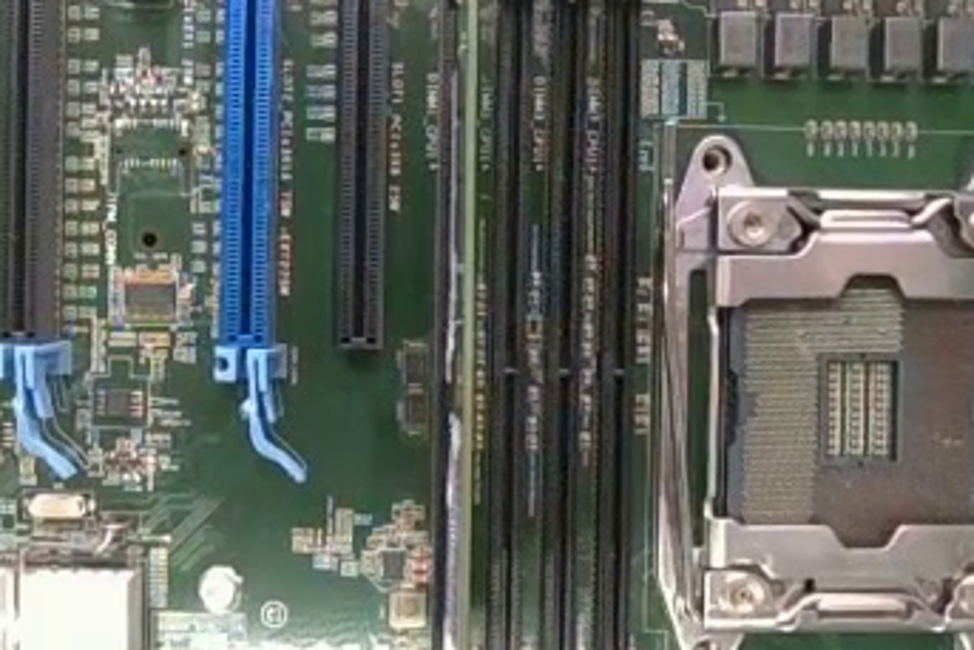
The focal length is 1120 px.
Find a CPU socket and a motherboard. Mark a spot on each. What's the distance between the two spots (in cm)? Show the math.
CPU socket: at (864, 435), depth ~ 21.6 cm
Motherboard: at (580, 180), depth ~ 21.4 cm
Gap across the image ~ 7.4 cm
Depth gap = 21.6 - 21.4 = 0.2 cm
Distance = sqrt(gap across the image**2 + depth gap**2) = sqrt(7.4**2 + 0.2**2) = 7.4 cm
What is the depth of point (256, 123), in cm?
20.8
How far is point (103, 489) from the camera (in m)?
0.214
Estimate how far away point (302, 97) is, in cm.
21.4
